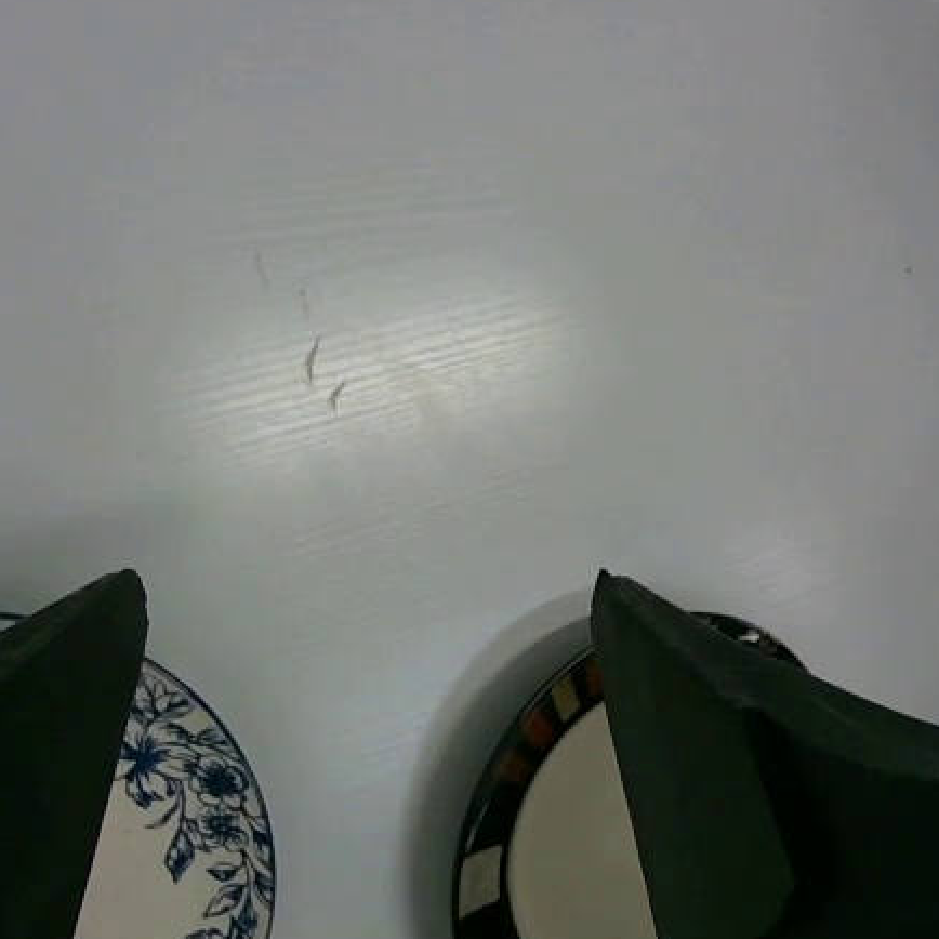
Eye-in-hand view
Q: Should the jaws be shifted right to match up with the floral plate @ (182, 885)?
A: No
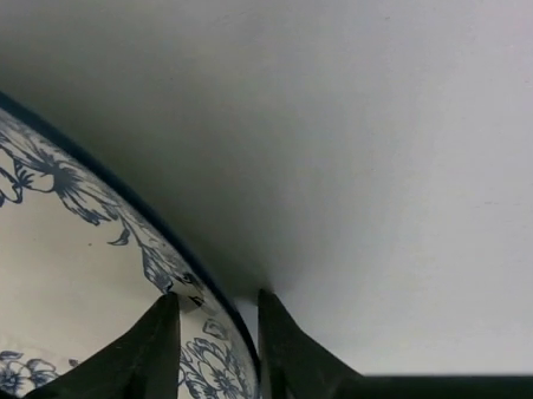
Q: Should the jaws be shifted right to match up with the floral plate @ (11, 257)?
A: No
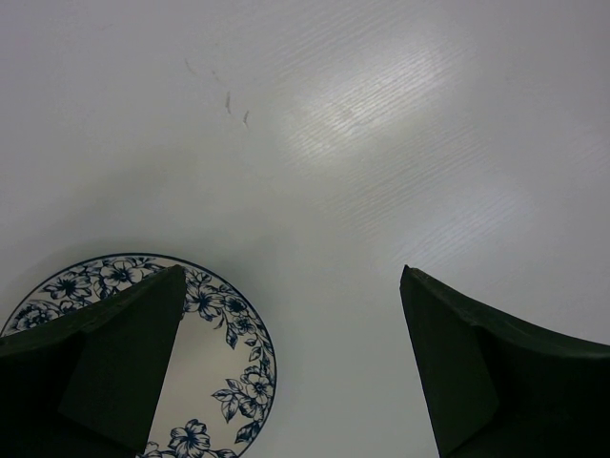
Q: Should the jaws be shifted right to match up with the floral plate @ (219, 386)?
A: No
